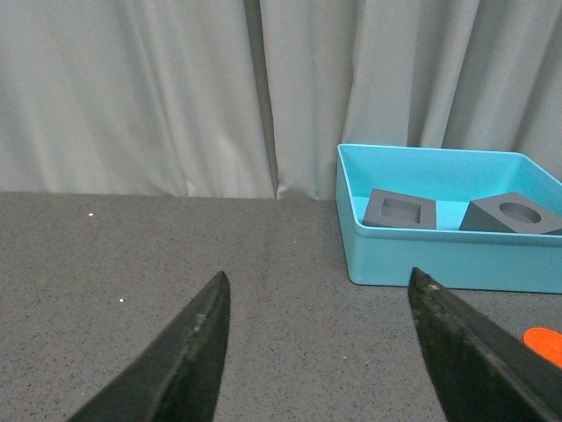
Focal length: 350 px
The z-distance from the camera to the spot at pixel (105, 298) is 43.7 cm.
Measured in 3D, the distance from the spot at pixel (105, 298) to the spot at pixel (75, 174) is 29.3 cm.
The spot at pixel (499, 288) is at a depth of 45.8 cm.
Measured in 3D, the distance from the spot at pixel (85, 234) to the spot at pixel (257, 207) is 27.8 cm.
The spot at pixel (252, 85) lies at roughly 52.9 cm from the camera.
